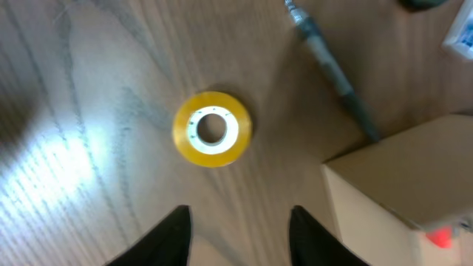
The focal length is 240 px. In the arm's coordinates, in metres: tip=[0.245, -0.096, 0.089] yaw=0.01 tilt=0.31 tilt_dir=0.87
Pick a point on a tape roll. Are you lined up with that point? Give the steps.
Tape roll: pixel (208, 154)
Where the gripper would land: (213, 153)
Error right in the picture ≈ -0.004 m
Error up in the picture ≈ -0.001 m
Picture right, in the arm's axes = (cos(yaw), sin(yaw)) = (cos(0.01), sin(0.01)) = (1.000, 0.010)
Picture up, in the arm's axes = (-sin(yaw), cos(yaw)) = (-0.010, 1.000)
Move = error right × picture right + error up × picture up = -0.004 × (1.000, 0.010) + (-0.001) × (-0.010, 1.000) = (-0.004, -0.001) m
New position = tip + move = (0.245, -0.096) + (-0.004, -0.001) = (0.241, -0.097) m
Distance to move = √((-0.004)² + (-0.001)²) = 0.004 m
Lined up (within 0.02 m)? 0.004 < 0.02, so yes
